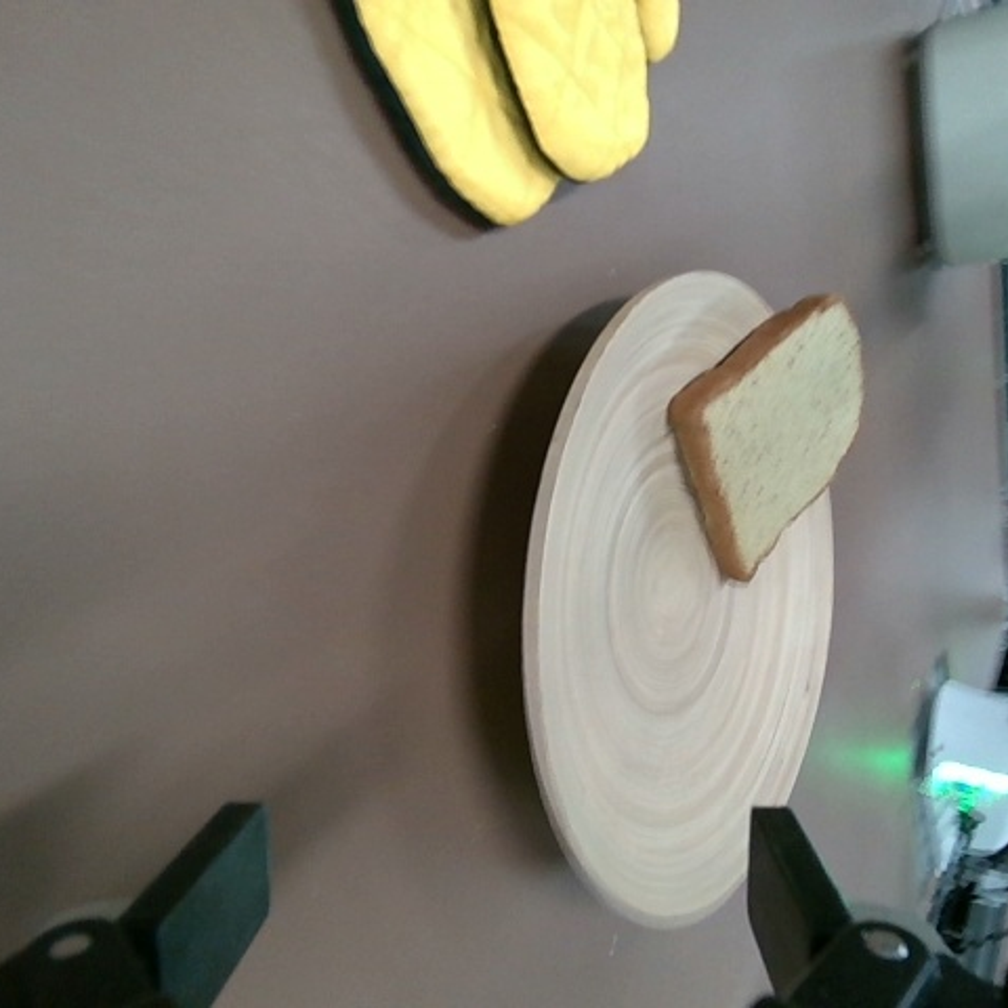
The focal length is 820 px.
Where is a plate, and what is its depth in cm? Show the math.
Position in the image: (670, 673)
Edges: (663, 925), (693, 273)
Size in pixels = √((693 − 663)² + (925 − 273)²) = 653 px
Actual size ≈ 29.2 cm
Distance from the camera = focal length × actual size ÷ size in pixels = 820 × 29.2 ÷ 653 = 36.7 cm
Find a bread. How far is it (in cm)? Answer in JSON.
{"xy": [763, 425], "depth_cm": 40.7}
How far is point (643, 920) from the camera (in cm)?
34.6
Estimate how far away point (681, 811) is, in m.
0.393
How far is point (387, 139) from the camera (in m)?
0.265
